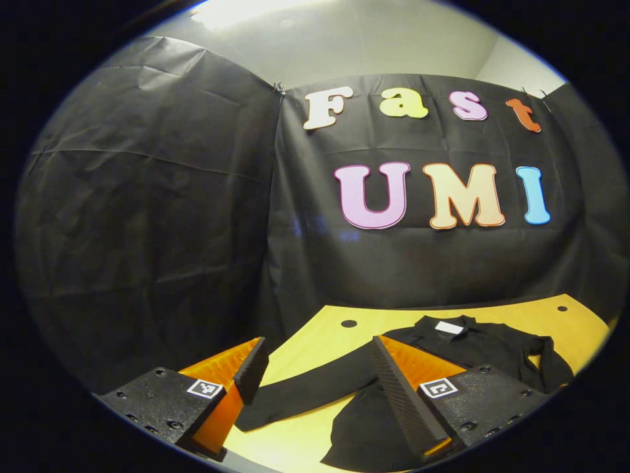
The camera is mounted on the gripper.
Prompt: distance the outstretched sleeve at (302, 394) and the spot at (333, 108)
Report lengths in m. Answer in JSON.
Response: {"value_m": 1.244}

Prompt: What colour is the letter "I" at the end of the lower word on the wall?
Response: The letter "I" is blue.

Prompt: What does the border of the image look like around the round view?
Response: The corners and edges are dark, leaving a rounded fisheye-style view.

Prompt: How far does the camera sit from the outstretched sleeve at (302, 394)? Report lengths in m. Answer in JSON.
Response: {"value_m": 0.283}

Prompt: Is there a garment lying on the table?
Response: Yes, a long-sleeved garment is lying on the table.

